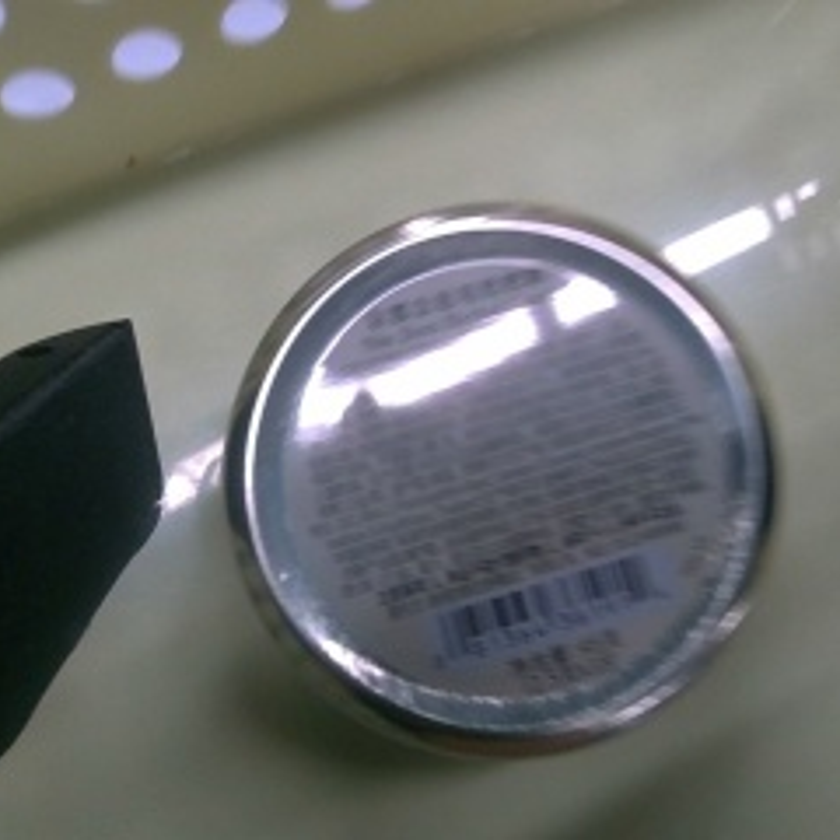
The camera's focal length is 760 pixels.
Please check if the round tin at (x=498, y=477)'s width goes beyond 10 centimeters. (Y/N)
N
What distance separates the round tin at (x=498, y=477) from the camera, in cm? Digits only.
9.0
